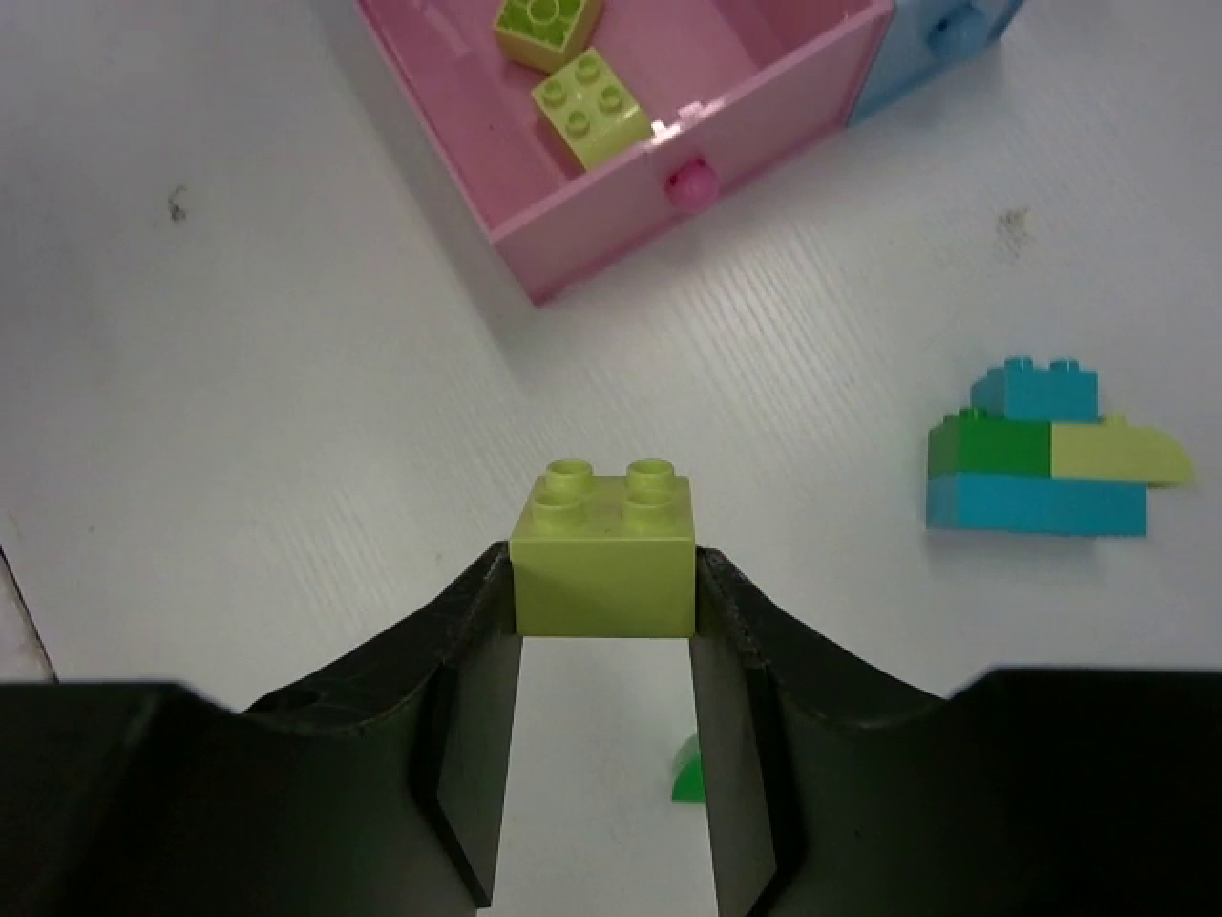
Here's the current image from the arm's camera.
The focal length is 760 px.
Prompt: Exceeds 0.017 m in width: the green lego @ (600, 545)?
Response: yes

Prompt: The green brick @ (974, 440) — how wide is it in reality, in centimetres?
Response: ~1.9 cm

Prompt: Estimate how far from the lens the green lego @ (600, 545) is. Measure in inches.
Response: ~4.9 in

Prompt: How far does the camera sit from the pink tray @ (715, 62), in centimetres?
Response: ~31.1 cm

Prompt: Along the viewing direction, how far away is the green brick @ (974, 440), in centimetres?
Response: ~26.0 cm

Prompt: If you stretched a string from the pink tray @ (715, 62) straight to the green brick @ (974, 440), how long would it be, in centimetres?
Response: ~18.6 cm

